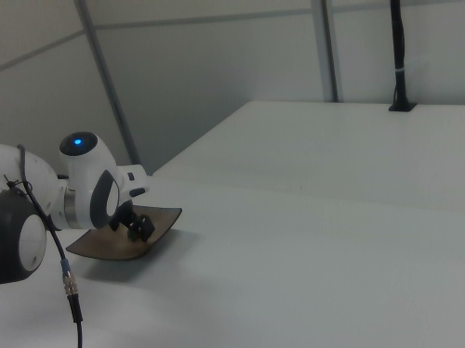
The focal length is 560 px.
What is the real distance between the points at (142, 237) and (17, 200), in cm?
64.4
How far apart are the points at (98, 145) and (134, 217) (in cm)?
24.3
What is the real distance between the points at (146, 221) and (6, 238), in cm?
62.3
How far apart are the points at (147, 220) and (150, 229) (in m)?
0.04
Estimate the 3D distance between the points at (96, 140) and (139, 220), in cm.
24.7
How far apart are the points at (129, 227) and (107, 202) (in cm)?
23.0
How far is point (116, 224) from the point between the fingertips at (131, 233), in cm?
4.2
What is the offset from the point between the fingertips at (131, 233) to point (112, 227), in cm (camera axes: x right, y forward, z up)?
-4.1, -1.2, 1.3
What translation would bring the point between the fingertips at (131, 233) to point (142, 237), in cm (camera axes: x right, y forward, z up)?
3.6, -3.5, -0.8
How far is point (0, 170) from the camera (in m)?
0.72
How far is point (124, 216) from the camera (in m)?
1.23
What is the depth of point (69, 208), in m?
1.03
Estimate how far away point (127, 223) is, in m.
1.27
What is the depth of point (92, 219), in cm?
103.6
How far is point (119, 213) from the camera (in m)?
1.21
